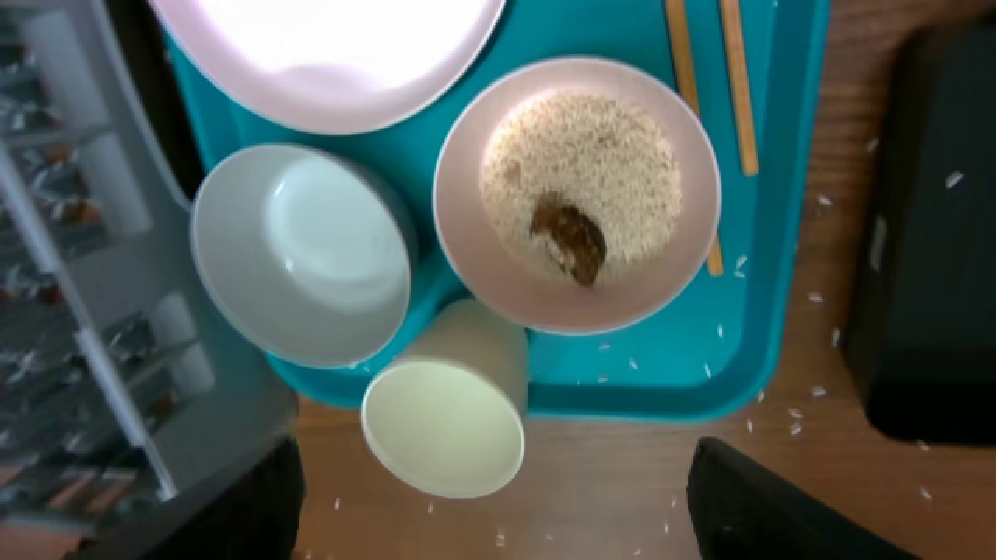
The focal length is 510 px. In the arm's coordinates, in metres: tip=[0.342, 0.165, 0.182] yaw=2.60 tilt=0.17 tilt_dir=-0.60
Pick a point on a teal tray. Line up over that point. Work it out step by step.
Teal tray: pixel (627, 374)
Spot straight below the gripper: (554, 216)
Offset right in the image ≈ 0.045 m
Offset up in the image ≈ -0.099 m
Image right, in the arm's axes = (cos(yaw), sin(yaw)) = (cos(2.60), sin(2.60)) = (-0.857, 0.516)
Image up, in the arm's axes = (-sin(yaw), cos(yaw)) = (-0.516, -0.857)
Move = offset right · image right + offset up · image up = 0.045 · (-0.857, 0.516) + (-0.099) · (-0.516, -0.857) = (0.013, 0.108) m
Goal = tip + move = (0.342, 0.165) + (0.013, 0.108) = (0.355, 0.273) m
Distance to move = √(0.013² + 0.108²) = 0.109 m
Already lined up (within 0.02 m)? 0.109 ≥ 0.02, so no
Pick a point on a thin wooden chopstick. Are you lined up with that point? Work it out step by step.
Thin wooden chopstick: pixel (679, 30)
Spot straight below the gripper: (554, 216)
Offset right in the image ≈ 0.048 m
Offset up in the image ≈ 0.080 m
Image right, in the arm's axes = (cos(yaw), sin(yaw)) = (cos(2.60), sin(2.60)) = (-0.857, 0.516)
Image up, in the arm's axes = (-sin(yaw), cos(yaw)) = (-0.516, -0.857)
Move = offset right · image right + offset up · image up = 0.048 · (-0.857, 0.516) + 0.080 · (-0.516, -0.857) = (-0.082, -0.044) m
Goal = tip + move = (0.342, 0.165) + (-0.082, -0.044) = (0.260, 0.121) m
Distance to move = √((-0.082)² + (-0.044)²) = 0.093 m
Lined up (within 0.02 m)? 0.093 ≥ 0.02, so no
